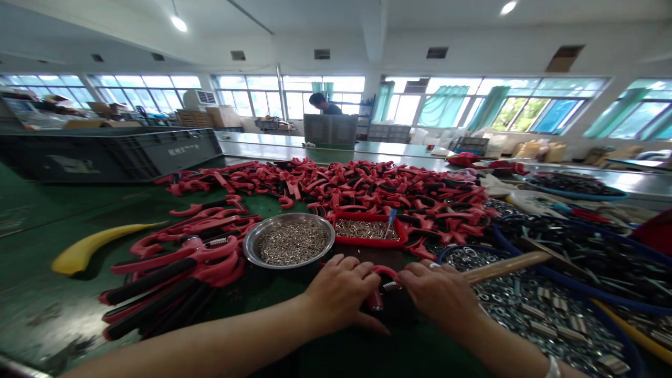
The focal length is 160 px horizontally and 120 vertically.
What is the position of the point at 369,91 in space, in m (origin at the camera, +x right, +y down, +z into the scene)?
(0.806, -3.731, 4.615)

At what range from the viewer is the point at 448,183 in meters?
0.63

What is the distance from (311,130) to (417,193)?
5.371 ft

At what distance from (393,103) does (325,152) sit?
5.17 m

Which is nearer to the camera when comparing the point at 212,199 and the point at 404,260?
the point at 404,260

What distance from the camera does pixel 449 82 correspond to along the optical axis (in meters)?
4.38

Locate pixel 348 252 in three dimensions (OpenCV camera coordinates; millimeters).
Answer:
(17, 180, 360)

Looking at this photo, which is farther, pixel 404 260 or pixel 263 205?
pixel 263 205

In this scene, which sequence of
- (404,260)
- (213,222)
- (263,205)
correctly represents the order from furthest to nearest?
(263,205), (213,222), (404,260)

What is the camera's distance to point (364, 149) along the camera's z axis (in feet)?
18.35

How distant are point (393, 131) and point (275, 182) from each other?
506.9cm

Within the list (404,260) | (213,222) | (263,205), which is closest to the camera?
(404,260)

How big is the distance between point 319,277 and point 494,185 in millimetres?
925

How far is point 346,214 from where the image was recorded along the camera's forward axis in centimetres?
47.0

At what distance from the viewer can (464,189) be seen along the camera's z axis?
1.997 feet

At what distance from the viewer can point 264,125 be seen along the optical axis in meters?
6.13

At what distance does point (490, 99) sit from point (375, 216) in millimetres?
6306

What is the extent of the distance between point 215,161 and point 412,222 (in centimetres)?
129.2

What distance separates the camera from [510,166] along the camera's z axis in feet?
3.31

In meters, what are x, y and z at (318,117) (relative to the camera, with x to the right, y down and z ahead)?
(-0.247, -1.069, 1.784)

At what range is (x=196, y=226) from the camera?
1.248 ft

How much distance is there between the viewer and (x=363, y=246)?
369 millimetres
